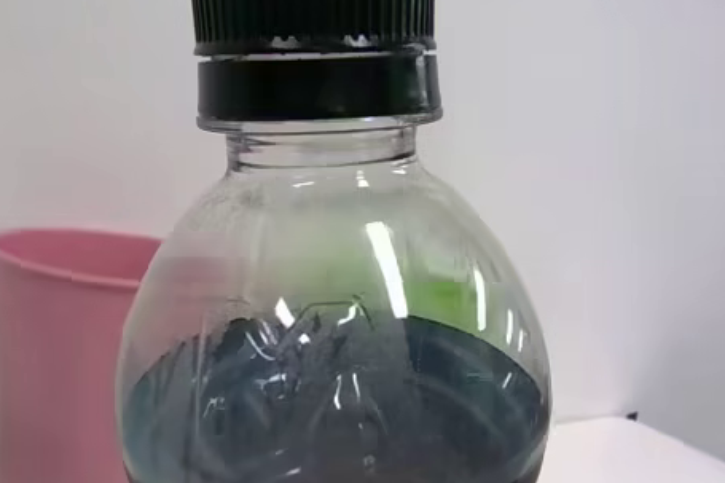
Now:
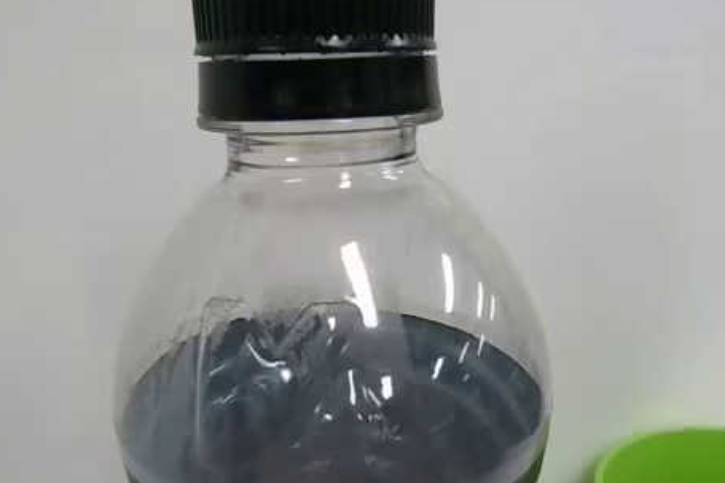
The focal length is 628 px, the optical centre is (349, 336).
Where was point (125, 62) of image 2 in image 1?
out of view
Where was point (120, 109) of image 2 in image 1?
out of view
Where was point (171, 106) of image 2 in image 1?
out of view
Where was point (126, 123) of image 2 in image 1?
out of view
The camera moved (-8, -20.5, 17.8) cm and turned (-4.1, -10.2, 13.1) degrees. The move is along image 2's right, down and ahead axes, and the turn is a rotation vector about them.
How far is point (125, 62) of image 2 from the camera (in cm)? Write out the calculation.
Match in image 1: out of view, so can't triangulate
Depth by eye ~ 23.0 cm
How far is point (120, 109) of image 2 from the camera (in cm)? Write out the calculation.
Match in image 1: out of view, so can't triangulate
Depth by eye ~ 23.4 cm
